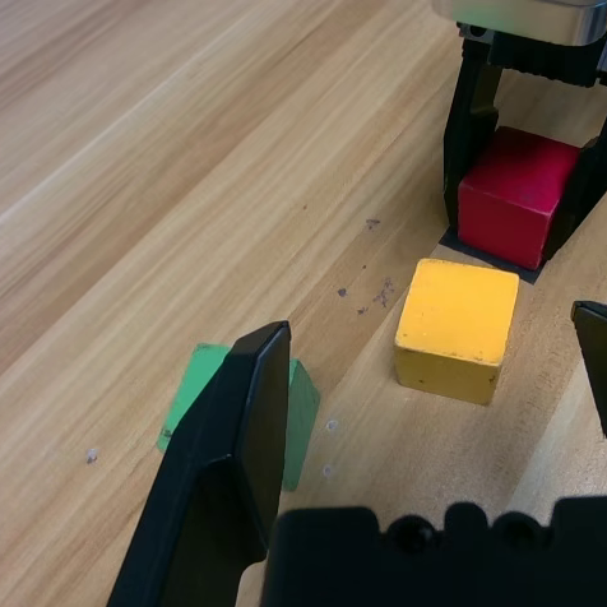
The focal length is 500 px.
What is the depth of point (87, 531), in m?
0.193
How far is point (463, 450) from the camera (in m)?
0.195
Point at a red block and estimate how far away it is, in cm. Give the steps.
Location: (513, 198)
Endpoints: (488, 253), (536, 135)
Size in the image = √((536 - 488)² + (253 - 135)²) = 127 px
Real size ≈ 5.6 cm
Distance from the camera = focal length × real size / size in the image = 500 × 5.6 / 127 = 22.0 cm
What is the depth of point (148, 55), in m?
0.355
